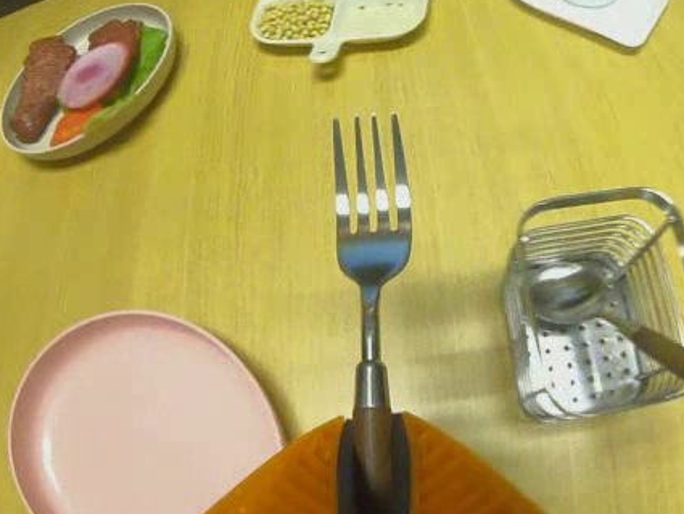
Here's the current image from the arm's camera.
how far is it the white coaster near (589,4) to the round pink plate near (131,413)
Report lengths in inches.
Answer: 19.6 inches
How far are the point at (247,87) and the pale wooden table near (461,116) from each other in inches?
Answer: 6.9 inches
Give me the range from the camera to the round pink plate near (131,413). Report lengths in inches.
Answer: 11.8 inches
What's the camera depth reading for the white coaster near (589,4) in inches?
Answer: 14.3 inches
What's the distance from my viewpoint to the point at (247,87) in inches?
Answer: 15.9 inches
